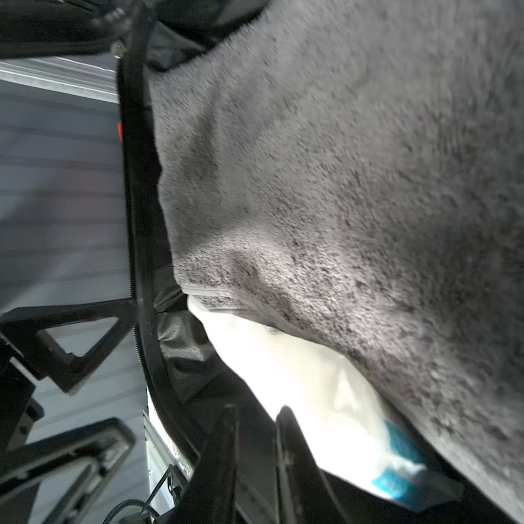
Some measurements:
Input: How far is it, along the gripper's heading, from the fingertips to the packet seen at (305, 385)?
a: 0.086 metres
b: 0.175 metres
c: 0.042 metres
d: 0.021 metres
Output: c
Input: State whether the packet seen at (305, 385) appears left or right of the gripper.
a: right
b: left
Output: a
